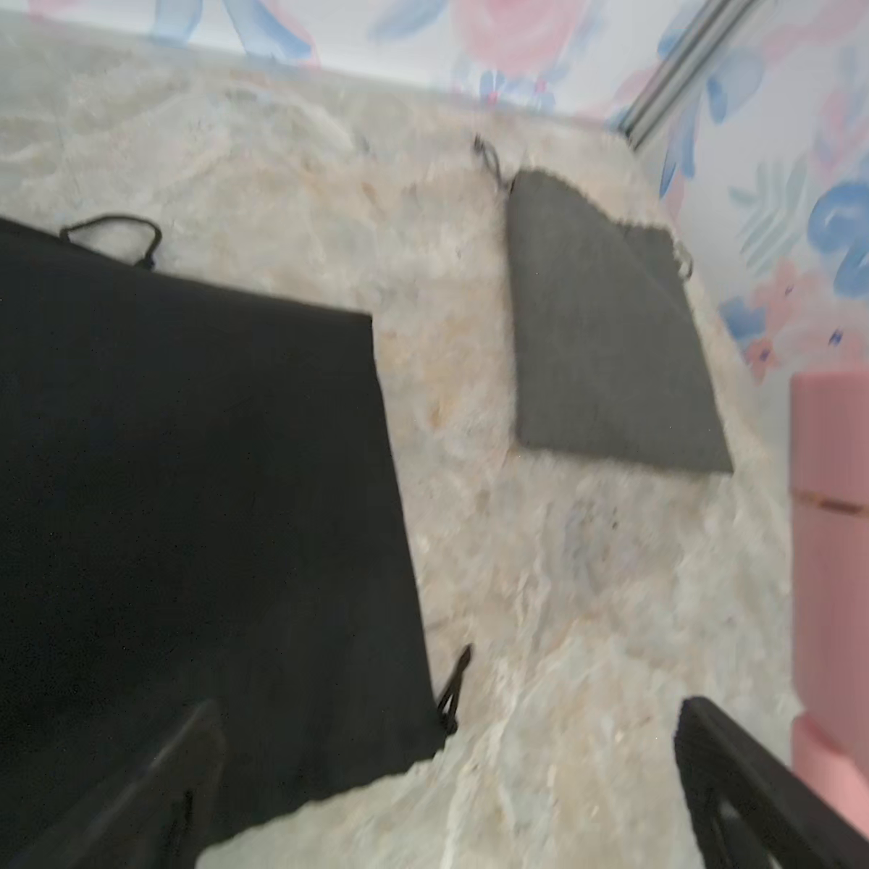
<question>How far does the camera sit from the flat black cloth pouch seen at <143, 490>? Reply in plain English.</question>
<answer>0.221m, roughly.</answer>
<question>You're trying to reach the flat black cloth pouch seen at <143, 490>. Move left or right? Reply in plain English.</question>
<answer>Left, no doubt.</answer>
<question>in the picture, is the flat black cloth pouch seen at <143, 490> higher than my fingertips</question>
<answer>Yes.</answer>
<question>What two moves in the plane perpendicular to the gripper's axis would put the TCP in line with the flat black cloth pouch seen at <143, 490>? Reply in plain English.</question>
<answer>Move the gripper 0.139m to the left and 0.030m down.</answer>
